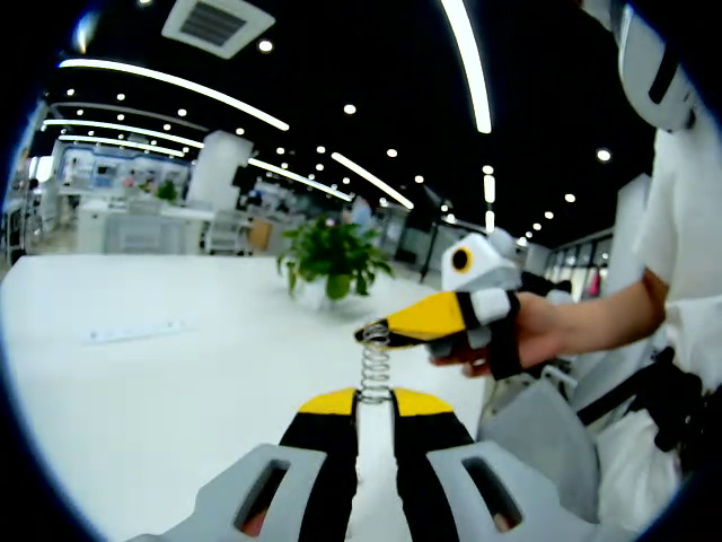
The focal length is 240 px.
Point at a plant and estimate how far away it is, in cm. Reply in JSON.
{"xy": [329, 248], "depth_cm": 68.6}
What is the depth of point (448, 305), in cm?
14.1
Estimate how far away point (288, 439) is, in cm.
6.1
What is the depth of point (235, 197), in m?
4.653
